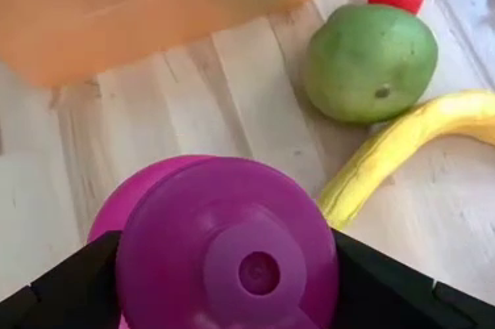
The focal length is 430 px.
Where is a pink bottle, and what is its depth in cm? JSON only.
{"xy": [229, 263], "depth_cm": 7.7}
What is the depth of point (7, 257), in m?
0.274
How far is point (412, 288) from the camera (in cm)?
7.2
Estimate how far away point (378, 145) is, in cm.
26.0
